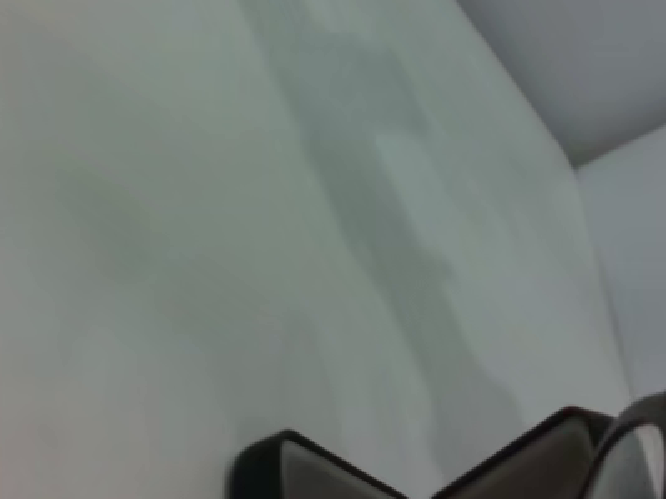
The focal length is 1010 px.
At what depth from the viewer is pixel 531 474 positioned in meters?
0.249

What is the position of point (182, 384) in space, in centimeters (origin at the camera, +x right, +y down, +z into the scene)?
(-3.5, 3.1, 23.4)

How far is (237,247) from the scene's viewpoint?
0.281m

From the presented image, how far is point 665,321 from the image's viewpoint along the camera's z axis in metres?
0.571

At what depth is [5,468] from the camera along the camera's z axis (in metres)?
0.180

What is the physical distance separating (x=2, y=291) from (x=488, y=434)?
22.6 cm

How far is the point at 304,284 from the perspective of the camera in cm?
30.4

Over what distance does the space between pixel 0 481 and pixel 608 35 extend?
0.517 metres

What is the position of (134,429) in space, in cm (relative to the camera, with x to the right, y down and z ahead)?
(-4.2, 3.8, 21.4)

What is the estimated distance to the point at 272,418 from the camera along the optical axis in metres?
0.261

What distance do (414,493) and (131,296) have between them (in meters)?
0.123

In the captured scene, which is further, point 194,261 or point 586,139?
point 586,139

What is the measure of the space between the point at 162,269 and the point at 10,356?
59mm

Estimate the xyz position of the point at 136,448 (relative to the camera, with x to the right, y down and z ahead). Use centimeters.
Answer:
(-4.1, 4.2, 21.2)

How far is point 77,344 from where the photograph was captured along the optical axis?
20.9cm

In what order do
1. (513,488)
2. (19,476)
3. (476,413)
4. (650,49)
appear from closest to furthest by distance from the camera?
1. (19,476)
2. (513,488)
3. (476,413)
4. (650,49)

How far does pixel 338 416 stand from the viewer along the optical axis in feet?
0.950

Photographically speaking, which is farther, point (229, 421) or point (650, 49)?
point (650, 49)

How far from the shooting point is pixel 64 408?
19.9 cm

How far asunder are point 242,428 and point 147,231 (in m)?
0.054

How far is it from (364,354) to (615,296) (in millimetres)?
319

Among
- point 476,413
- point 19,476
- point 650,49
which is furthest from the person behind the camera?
point 650,49

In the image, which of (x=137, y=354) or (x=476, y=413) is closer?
(x=137, y=354)
